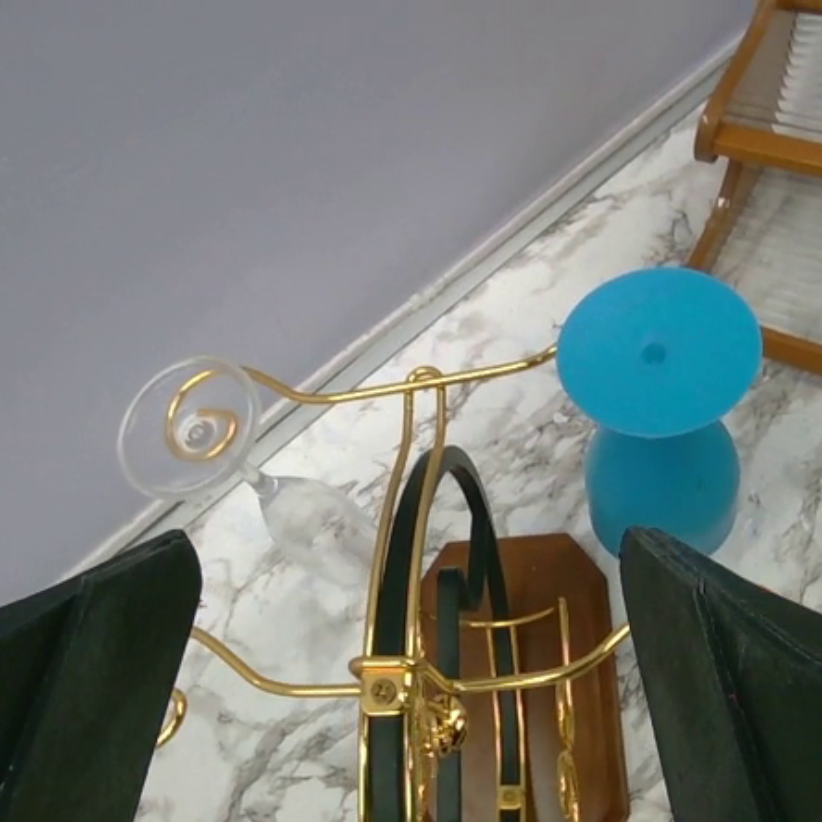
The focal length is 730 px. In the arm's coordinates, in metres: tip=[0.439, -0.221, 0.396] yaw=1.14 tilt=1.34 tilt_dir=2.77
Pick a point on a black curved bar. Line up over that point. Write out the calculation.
Black curved bar: at (386, 806)
Where the gripper would land: (571, 723)
Offset right in the picture ≈ -0.033 m
Offset up in the picture ≈ -0.048 m
Picture right, in the arm's axes = (cos(yaw), sin(yaw)) = (cos(1.14), sin(1.14)) = (0.418, 0.909)
Picture up, in the arm's axes = (-sin(yaw), cos(yaw)) = (-0.909, 0.418)
Move = offset right · picture right + offset up · picture up = -0.033 · (0.418, 0.909) + (-0.048) · (-0.909, 0.418) = (0.030, -0.050) m
Goal = tip + move = (0.439, -0.221) + (0.030, -0.050) = (0.469, -0.271) m
Distance to move = √(0.030² + (-0.050)²) = 0.058 m
Lined up before moving (within 0.02 m)? 0.058 ≥ 0.02, so no
